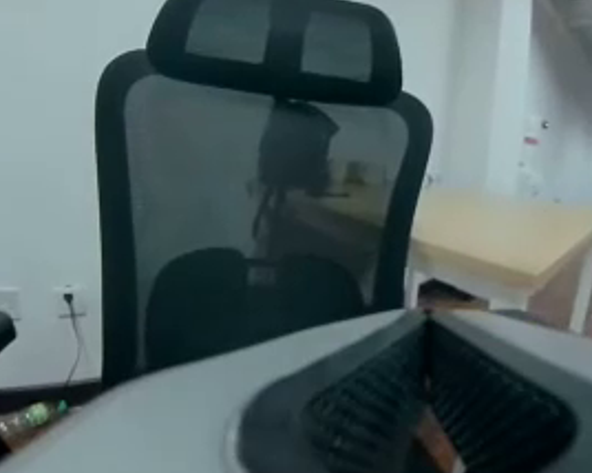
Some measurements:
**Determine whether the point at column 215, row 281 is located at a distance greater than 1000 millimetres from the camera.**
Nope

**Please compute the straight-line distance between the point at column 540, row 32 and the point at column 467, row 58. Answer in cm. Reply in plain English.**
The Euclidean distance from the point at column 540, row 32 to the point at column 467, row 58 measures 130.9 centimetres.

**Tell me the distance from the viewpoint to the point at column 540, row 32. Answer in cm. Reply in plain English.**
The point at column 540, row 32 has a depth from the camera of 182.3 centimetres.

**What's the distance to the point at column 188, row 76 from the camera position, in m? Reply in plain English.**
The point at column 188, row 76 has a depth from the camera of 0.393 metres.

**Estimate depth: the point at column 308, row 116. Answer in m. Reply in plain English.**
The point at column 308, row 116 appears at a camera distance of 0.423 metres.

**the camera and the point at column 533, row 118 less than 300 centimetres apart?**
Yep

